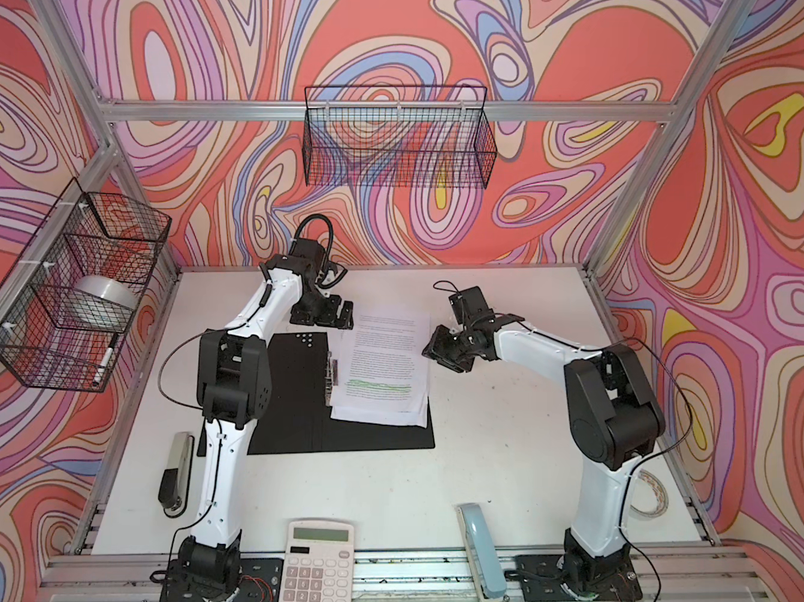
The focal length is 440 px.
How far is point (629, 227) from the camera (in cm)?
112.5
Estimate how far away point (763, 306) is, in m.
0.732
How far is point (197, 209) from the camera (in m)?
1.127
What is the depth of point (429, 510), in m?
0.821
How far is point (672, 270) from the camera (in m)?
0.949
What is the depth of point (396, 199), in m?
1.127
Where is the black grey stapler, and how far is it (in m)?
(172, 491), 0.797 m
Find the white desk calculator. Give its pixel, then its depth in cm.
(320, 554), 75.5 cm
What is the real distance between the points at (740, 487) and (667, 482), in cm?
11.4
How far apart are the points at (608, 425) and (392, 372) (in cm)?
53.9
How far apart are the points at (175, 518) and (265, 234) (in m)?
0.707
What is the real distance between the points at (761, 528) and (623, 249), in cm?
66.5
